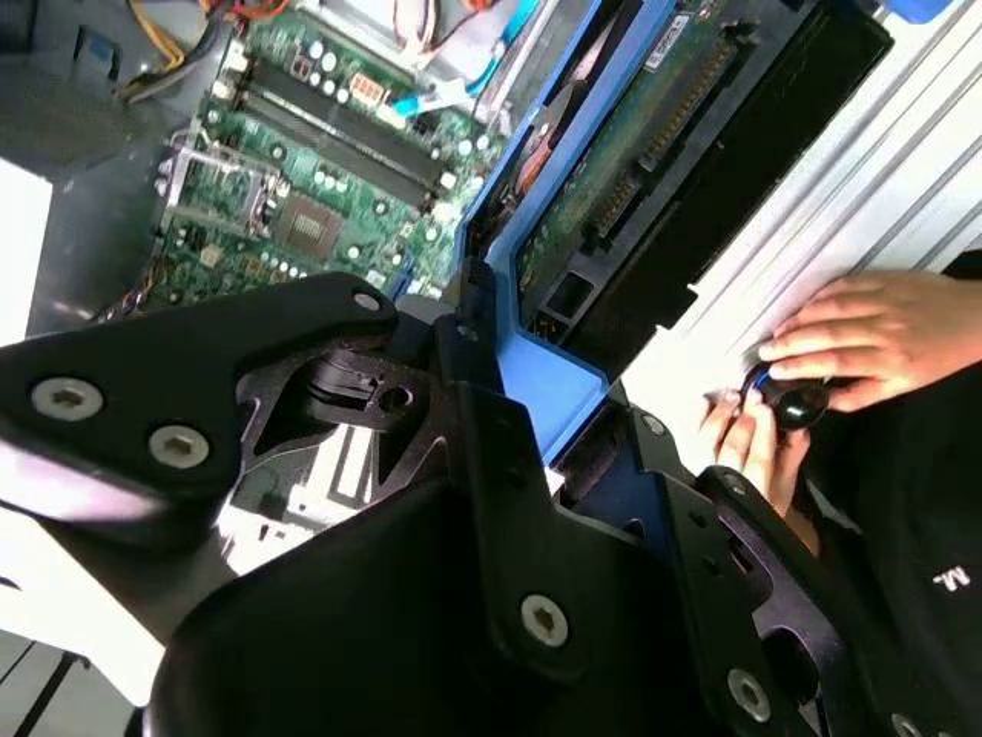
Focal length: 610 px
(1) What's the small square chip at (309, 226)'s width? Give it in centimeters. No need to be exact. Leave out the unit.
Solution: 4
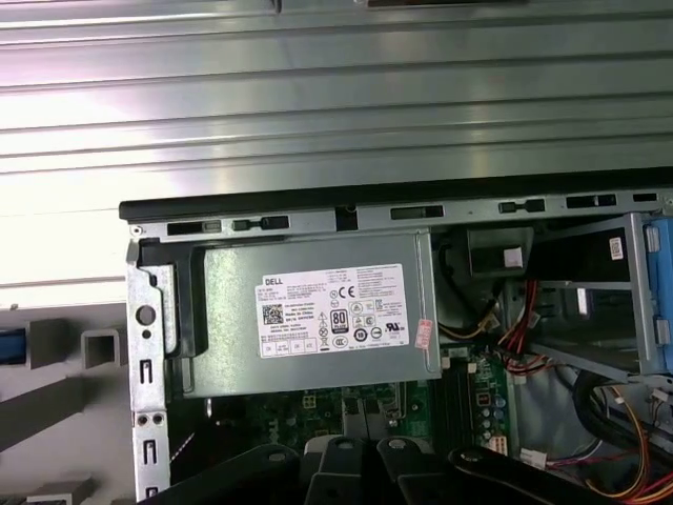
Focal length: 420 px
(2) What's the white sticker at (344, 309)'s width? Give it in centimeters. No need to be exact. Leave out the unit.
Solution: 4
